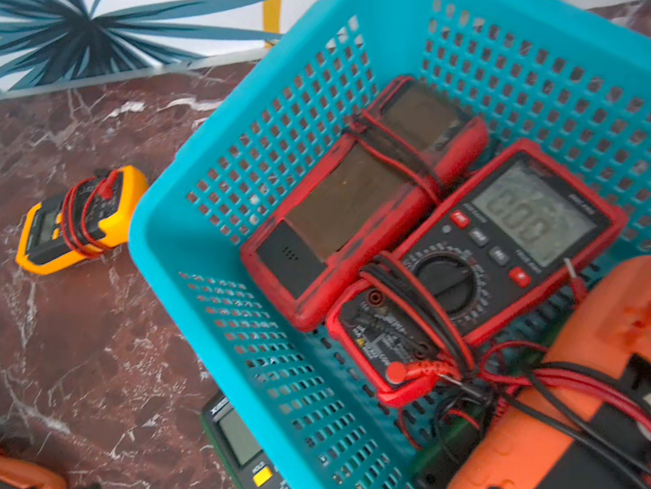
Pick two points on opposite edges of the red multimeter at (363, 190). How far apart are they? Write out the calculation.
True size ≈ 18.6 cm
Opposite edges: (263, 293), (451, 102)
Apparent size = sqrt((451 - 263)^2 + (293 - 102)^2) = 268 px
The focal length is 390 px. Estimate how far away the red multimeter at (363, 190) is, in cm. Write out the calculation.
Distance from the camera = focal length * true size / apparent size = 390 * 18.6 / 268 = 27.1 cm
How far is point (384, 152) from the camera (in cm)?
28.1
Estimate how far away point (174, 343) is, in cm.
34.8
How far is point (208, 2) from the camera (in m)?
0.393
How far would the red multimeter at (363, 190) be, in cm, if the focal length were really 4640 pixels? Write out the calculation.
Distance from the camera = focal length * true size / apparent size = 4640 * 18.6 / 268 = 322.0 cm
